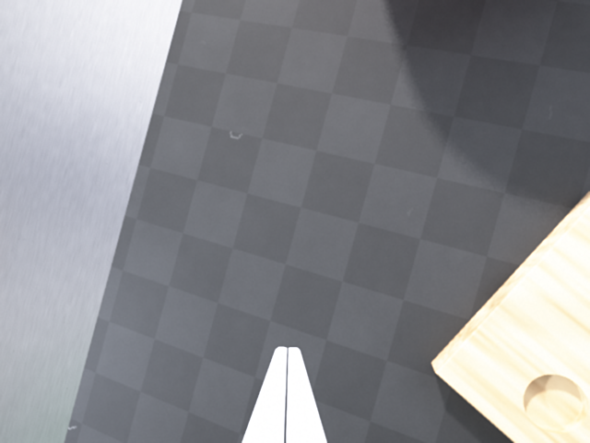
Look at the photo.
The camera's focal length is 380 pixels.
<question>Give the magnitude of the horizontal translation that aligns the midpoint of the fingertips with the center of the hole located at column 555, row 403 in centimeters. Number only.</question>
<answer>9.2</answer>
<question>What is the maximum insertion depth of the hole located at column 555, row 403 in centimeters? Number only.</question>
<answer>0.5</answer>
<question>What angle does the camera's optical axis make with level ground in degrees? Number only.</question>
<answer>77</answer>
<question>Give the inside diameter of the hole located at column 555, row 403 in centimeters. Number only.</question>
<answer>2.1</answer>
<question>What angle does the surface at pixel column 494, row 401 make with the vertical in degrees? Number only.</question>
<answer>90</answer>
